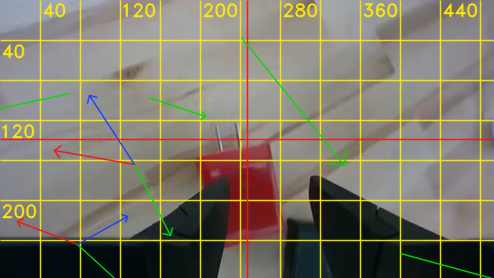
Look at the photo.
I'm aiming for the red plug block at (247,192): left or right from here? My answer: left.
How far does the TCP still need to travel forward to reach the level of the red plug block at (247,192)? 32 mm.
